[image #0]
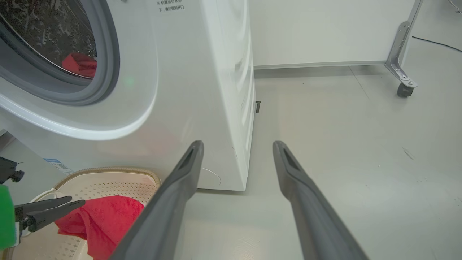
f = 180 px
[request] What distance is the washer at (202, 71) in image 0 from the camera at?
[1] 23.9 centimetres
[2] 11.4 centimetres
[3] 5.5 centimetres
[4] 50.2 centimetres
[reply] 1
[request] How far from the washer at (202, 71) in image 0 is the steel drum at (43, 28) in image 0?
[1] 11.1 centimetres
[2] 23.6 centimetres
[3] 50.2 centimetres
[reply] 3
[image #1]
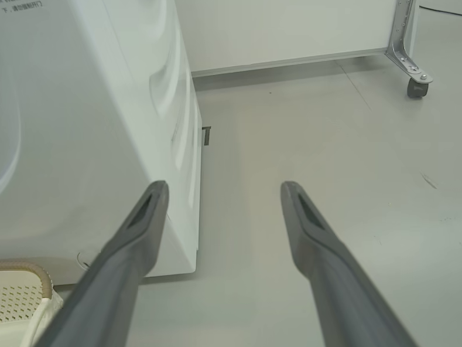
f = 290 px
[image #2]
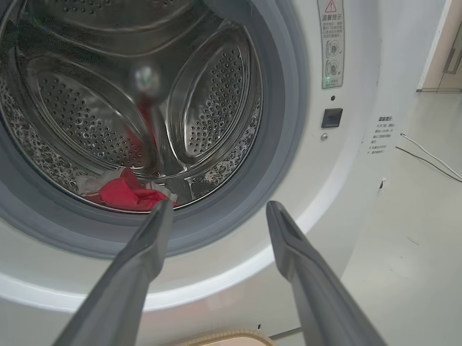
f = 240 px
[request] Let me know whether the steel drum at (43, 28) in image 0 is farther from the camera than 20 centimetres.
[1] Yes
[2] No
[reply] 1
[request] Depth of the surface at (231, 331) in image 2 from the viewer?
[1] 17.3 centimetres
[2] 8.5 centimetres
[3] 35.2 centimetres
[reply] 3
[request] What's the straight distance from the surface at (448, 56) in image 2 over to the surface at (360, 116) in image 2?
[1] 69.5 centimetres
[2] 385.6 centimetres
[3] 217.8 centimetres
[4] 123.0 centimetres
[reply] 2
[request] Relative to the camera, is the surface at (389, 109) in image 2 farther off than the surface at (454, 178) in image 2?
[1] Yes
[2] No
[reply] 2
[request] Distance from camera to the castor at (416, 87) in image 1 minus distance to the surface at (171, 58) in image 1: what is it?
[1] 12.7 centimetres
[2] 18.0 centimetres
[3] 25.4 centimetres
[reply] 3
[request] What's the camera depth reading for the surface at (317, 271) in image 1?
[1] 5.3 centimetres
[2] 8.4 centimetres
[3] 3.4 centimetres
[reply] 2
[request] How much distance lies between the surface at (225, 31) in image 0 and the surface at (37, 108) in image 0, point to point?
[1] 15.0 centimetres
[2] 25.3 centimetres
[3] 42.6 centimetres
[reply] 3
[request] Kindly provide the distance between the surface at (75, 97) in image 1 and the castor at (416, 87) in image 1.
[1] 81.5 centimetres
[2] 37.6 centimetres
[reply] 1
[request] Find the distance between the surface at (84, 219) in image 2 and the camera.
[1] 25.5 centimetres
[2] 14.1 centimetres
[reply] 1
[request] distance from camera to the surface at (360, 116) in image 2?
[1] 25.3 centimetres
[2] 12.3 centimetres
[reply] 1
